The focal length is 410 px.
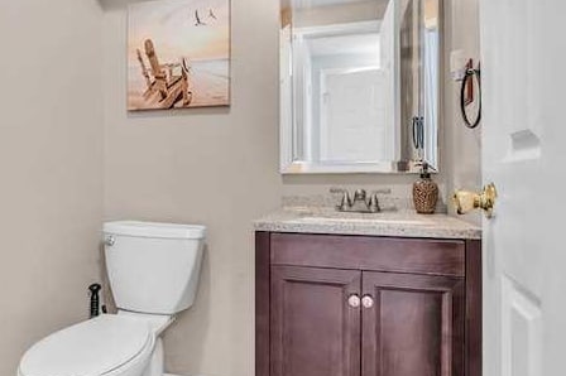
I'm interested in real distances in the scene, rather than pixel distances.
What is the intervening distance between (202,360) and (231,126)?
1.12 m

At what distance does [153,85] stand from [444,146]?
1.37 metres

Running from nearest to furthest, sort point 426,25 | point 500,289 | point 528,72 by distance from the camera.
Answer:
point 528,72 → point 500,289 → point 426,25

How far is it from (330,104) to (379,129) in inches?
9.6

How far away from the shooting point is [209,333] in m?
1.94

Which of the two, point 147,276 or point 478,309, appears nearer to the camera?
point 478,309

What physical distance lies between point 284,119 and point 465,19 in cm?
79

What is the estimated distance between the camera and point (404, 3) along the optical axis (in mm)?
1753

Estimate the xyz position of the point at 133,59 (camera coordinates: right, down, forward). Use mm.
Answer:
(-758, -649, 1997)

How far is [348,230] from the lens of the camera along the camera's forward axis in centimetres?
129

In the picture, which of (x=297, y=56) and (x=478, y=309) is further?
(x=297, y=56)

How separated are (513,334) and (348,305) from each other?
0.62 metres

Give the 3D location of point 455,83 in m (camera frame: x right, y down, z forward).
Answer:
(0.61, -0.37, 1.49)

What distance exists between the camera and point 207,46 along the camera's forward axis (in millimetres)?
1909

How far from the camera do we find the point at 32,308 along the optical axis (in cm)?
159

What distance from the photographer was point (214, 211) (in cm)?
193

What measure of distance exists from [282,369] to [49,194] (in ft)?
3.92

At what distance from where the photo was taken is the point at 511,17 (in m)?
0.70

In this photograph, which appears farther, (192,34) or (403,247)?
(192,34)

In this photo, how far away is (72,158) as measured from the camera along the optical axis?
5.99 feet

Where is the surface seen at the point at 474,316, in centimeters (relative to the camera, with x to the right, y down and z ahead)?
(54, 36, 121)

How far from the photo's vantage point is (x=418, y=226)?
127 centimetres

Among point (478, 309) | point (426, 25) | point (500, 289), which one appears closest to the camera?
point (500, 289)
